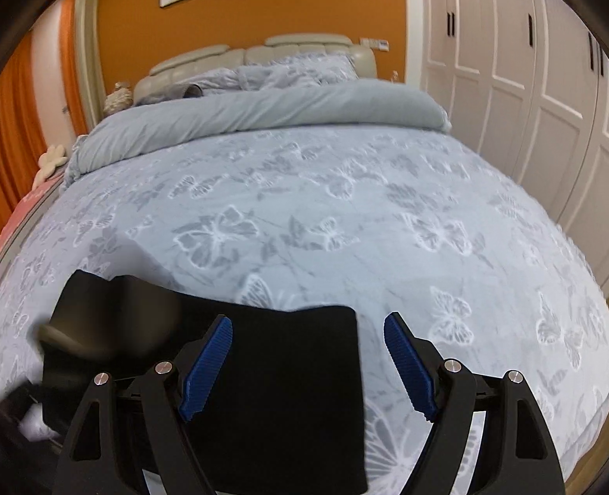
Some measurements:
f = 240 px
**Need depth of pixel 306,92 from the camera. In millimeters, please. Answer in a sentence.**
In camera coordinates, pixel 306,92 has a depth of 734 millimeters.

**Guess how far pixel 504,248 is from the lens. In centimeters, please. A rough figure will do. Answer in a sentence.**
Relative to the camera, pixel 504,248 sits at a depth of 30 centimeters.

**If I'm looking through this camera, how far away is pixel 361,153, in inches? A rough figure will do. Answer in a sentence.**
From the lens, pixel 361,153 is about 22 inches away.

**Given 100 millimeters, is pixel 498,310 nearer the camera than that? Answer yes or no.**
No

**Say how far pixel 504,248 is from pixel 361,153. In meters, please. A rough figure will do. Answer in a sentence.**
Measured point to point, pixel 504,248 and pixel 361,153 are 0.40 meters apart.

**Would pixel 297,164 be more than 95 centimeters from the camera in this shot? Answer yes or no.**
No

